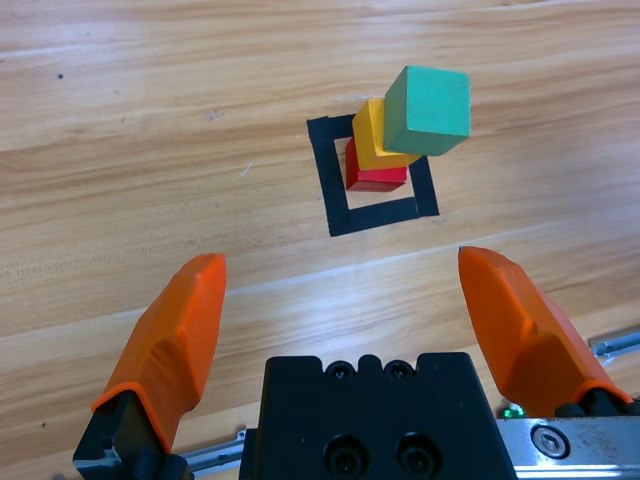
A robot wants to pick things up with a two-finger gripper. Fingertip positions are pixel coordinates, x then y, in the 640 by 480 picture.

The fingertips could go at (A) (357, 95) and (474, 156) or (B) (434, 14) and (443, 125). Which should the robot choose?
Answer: A

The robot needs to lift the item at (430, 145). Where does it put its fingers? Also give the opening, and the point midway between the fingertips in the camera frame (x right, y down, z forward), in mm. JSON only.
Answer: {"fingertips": [[408, 178], [415, 64]], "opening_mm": 79, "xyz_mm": [61, -81, 258]}

